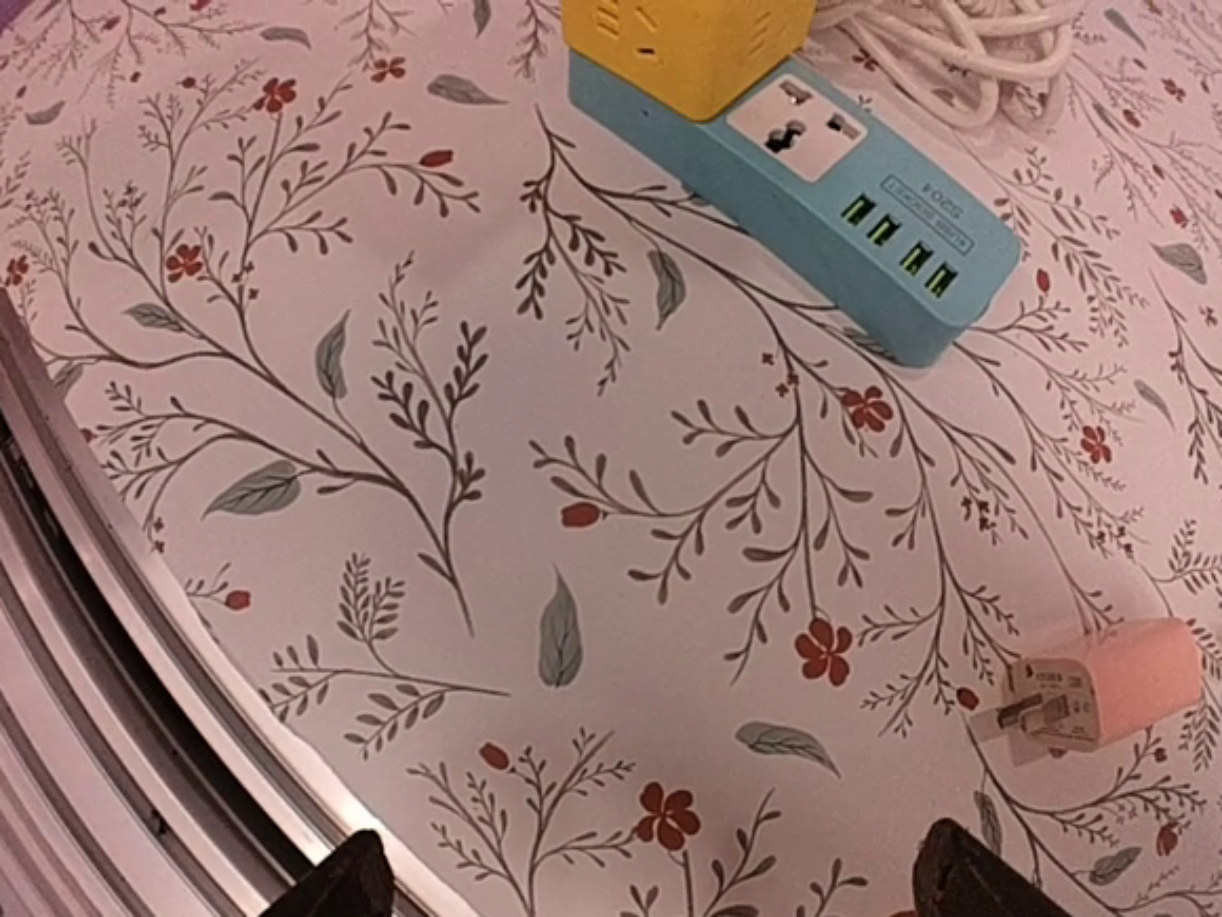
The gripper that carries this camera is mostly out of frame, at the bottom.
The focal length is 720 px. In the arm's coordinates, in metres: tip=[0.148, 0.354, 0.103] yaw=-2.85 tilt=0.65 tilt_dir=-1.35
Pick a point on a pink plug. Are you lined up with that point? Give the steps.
Pink plug: pixel (1096, 692)
Where the gripper would land, going straight down: (634, 775)
Error right in the image ≈ 0.116 m
Error up in the image ≈ 0.014 m
Image right, in the arm's axes = (cos(yaw), sin(yaw)) = (cos(-2.85), sin(-2.85)) = (-0.958, -0.287)
Image up, in the arm's axes = (-sin(yaw), cos(yaw)) = (0.287, -0.958)
Move = error right × image right + error up × image up = 0.116 × (-0.958, -0.287) + 0.014 × (0.287, -0.958) = (-0.107, -0.047) m
Target = tip + move = (0.148, 0.354) + (-0.107, -0.047) = (0.041, 0.307) m
Distance to move = √((-0.107)² + (-0.047)²) = 0.117 m
Lined up (within 0.02 m)? 0.117 ≥ 0.02, so no
